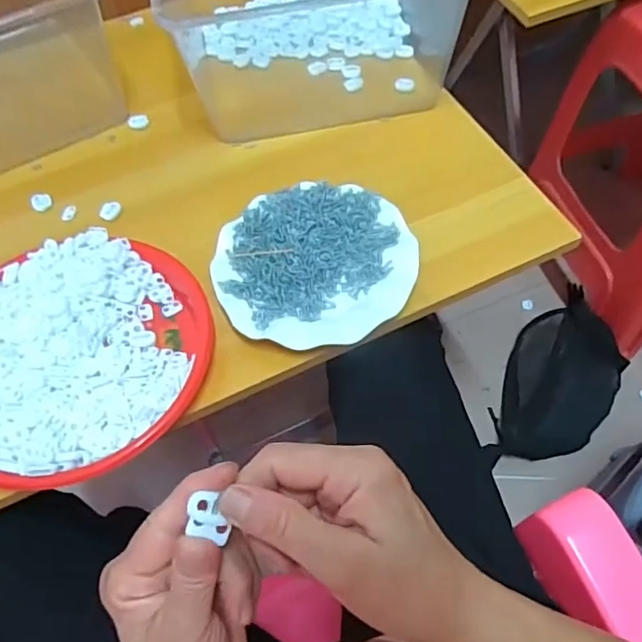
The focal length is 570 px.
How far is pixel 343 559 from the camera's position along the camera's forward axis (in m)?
0.224

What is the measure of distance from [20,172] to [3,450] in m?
0.333

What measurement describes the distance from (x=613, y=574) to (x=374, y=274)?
312mm

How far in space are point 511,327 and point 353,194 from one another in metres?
0.593

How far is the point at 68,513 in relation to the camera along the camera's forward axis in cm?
56.1

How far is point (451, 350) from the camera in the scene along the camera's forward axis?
1.033 meters

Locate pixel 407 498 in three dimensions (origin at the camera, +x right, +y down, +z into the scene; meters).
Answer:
(0.038, 0.079, 0.245)

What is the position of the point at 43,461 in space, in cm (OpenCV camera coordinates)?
(-20.7, 10.7, 43.3)

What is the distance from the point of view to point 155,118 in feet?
2.207

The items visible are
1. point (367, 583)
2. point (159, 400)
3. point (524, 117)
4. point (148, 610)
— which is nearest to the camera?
point (367, 583)

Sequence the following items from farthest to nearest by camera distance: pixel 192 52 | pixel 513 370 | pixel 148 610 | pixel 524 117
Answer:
pixel 524 117 > pixel 513 370 > pixel 192 52 > pixel 148 610

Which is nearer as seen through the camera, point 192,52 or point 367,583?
point 367,583

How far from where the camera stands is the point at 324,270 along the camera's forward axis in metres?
0.536

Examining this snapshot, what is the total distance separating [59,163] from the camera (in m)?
0.652

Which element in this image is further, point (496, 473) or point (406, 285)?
point (496, 473)

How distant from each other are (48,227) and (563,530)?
547mm

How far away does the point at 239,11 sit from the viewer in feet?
2.498

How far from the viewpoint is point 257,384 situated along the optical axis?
48.8 centimetres

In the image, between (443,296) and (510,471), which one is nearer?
(443,296)

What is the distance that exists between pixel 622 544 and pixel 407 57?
1.874 ft

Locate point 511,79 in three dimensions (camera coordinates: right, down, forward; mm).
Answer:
(352, -437, 1087)

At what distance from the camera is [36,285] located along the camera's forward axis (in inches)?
20.17

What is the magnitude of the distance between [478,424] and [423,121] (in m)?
0.519
